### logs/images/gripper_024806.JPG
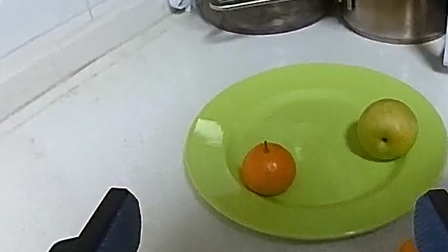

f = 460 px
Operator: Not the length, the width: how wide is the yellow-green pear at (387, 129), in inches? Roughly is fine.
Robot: ~2 inches.
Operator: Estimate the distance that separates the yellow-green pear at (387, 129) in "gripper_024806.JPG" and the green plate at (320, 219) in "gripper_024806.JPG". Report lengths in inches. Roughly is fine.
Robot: ~4 inches.
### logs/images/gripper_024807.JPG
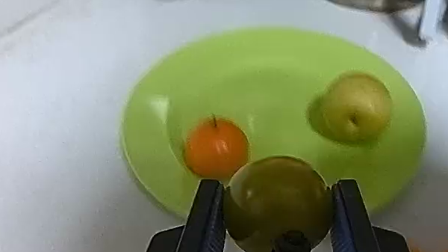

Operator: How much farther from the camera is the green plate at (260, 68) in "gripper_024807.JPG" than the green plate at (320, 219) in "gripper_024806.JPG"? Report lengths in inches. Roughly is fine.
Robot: 3 inches.
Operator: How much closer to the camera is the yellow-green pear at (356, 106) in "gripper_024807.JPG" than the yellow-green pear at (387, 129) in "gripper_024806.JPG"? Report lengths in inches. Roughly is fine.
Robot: 2 inches.
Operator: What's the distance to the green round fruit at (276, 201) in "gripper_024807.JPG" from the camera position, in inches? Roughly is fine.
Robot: ~4 inches.
